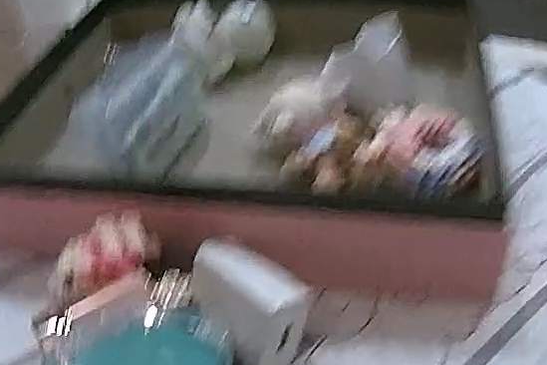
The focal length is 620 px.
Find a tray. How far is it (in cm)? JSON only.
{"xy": [21, 186], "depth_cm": 28.9}
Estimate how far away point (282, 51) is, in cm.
45.7
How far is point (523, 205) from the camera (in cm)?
31.5
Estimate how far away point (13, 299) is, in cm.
29.8
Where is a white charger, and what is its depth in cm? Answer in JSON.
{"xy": [248, 294], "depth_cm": 24.5}
